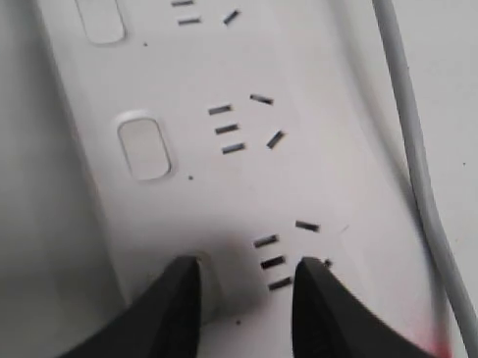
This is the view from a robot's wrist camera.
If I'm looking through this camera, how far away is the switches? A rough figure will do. Roughly 0.14 m from the viewpoint.
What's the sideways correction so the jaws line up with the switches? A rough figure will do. About 0.03 m to the left.
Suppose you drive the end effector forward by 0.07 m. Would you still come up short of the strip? No.
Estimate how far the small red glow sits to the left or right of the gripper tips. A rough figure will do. 0.07 m to the right, more or less.
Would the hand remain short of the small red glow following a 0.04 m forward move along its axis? Yes.
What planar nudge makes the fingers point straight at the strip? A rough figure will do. Slide 0.01 m to the left and 0.02 m up.
